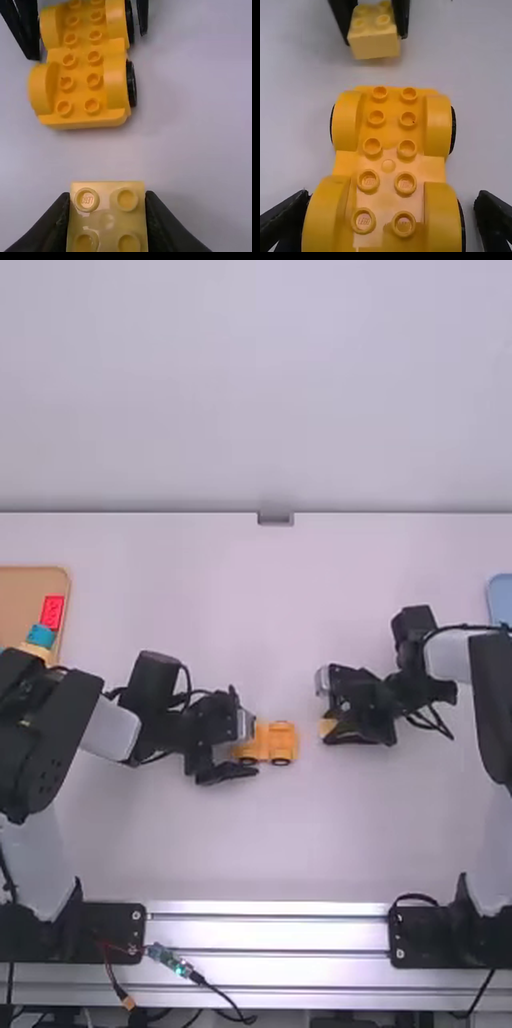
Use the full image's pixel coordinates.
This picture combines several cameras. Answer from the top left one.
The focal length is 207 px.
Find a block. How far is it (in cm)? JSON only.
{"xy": [106, 219], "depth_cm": 8.1}
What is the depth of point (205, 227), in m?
0.099
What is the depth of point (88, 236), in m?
0.080
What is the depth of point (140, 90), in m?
0.133
